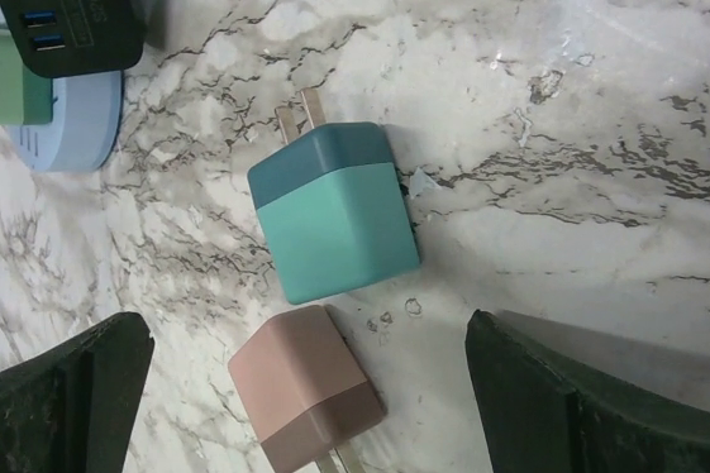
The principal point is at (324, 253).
(1) Find x, y, z, in centimeters, such that the teal plug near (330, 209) is at the fingertip point plus (x, y, z) along the camera axes x forward, y left, z up.
Solution: (-0.1, -0.7, 3.1)
